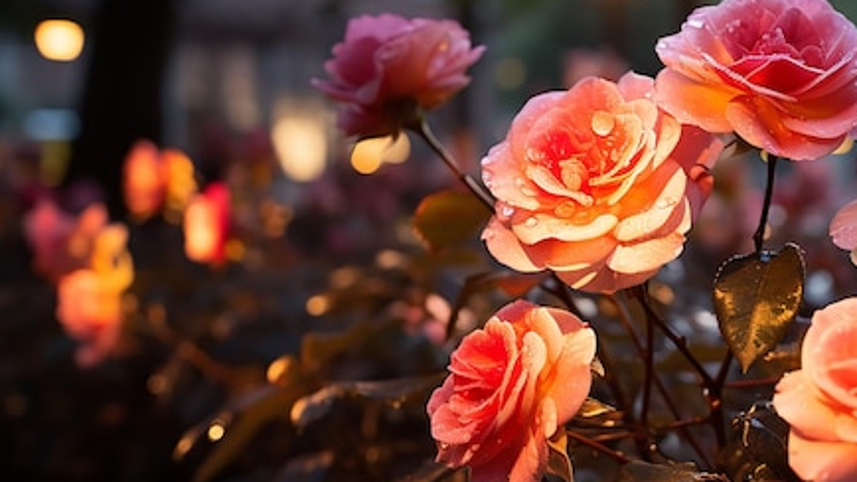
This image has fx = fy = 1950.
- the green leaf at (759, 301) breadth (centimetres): 3
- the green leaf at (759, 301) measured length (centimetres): 4
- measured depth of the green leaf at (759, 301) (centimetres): 65
